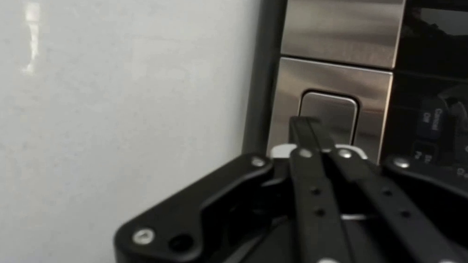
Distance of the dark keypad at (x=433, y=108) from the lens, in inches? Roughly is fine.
7in.
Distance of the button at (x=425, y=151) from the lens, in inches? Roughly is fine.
7in.
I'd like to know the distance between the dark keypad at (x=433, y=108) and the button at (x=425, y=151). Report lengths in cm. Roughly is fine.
2cm.
